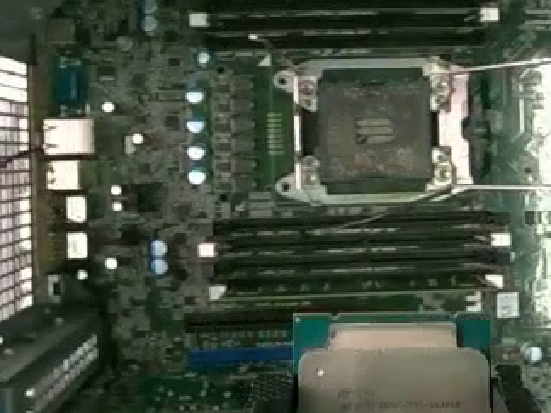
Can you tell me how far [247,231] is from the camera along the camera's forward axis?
0.356 meters

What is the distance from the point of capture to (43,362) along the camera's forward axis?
0.291 metres

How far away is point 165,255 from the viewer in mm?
360

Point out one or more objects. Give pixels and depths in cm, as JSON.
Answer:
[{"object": "motherboard", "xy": [152, 147], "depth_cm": 35.7}]

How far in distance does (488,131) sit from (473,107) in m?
0.015

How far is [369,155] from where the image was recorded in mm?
349

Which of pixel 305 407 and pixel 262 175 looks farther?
pixel 262 175

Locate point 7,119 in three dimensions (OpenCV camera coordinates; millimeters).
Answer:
(-114, -38, 301)

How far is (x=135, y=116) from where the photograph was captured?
356 mm

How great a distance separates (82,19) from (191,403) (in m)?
0.204

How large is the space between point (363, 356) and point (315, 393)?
1.3 cm

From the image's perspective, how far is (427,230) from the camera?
35.1 centimetres

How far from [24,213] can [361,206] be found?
16.1 centimetres

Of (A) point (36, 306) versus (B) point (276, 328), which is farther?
(B) point (276, 328)

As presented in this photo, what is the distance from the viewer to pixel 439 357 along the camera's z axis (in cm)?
15.0

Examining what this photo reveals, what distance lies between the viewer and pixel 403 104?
34.6cm

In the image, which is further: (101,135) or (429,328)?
(101,135)

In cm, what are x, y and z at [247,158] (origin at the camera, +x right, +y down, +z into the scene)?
(-1.4, -2.5, 34.8)
